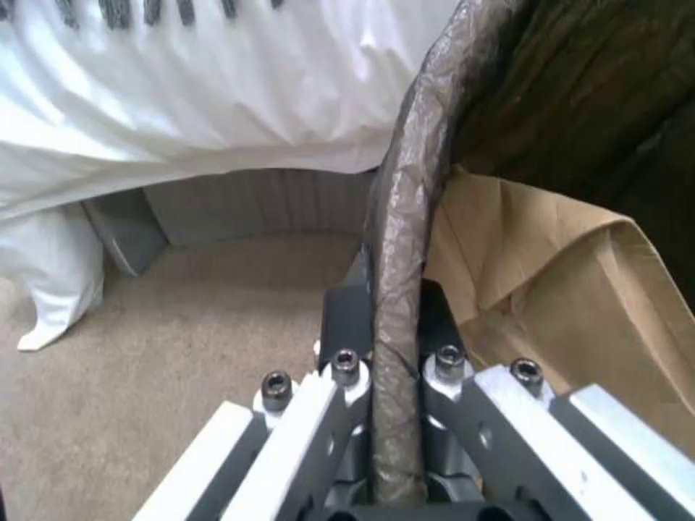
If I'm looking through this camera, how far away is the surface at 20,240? The surface at 20,240 sits about 60.6 centimetres away.
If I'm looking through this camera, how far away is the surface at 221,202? The surface at 221,202 sits about 74.1 centimetres away.
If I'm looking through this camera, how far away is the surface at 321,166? The surface at 321,166 sits about 52.3 centimetres away.
